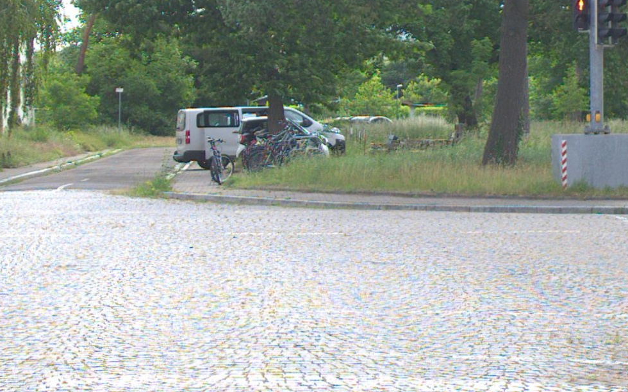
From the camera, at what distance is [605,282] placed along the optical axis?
2012 cm

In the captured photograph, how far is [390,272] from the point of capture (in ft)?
69.3

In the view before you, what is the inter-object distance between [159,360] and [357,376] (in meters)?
1.47

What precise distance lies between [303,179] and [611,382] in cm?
3078

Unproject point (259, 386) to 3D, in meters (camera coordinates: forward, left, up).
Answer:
(12.45, 0.31, -1.07)

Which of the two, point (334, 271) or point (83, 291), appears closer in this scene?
point (83, 291)

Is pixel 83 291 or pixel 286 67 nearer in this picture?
pixel 83 291

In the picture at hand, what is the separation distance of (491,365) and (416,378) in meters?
0.83

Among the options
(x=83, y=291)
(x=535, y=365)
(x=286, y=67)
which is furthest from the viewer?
(x=286, y=67)

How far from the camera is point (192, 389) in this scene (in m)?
12.2

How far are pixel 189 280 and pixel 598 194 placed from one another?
710 inches

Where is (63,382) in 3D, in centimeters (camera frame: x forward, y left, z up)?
(1276, 145, -107)

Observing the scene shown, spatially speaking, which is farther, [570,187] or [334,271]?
[570,187]

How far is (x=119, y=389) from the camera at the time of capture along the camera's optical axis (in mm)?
12273

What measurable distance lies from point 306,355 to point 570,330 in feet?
8.55

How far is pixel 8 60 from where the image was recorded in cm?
6713

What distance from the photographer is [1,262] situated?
22.8 m

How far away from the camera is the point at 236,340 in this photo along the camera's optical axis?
1486 cm

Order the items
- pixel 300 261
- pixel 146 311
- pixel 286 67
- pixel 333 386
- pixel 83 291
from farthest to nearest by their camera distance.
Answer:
pixel 286 67 > pixel 300 261 > pixel 83 291 > pixel 146 311 > pixel 333 386

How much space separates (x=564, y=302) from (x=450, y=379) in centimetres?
528

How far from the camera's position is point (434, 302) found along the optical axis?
58.9ft

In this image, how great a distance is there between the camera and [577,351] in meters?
14.5

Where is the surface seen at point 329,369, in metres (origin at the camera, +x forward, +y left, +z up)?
(13.28, -0.09, -1.04)
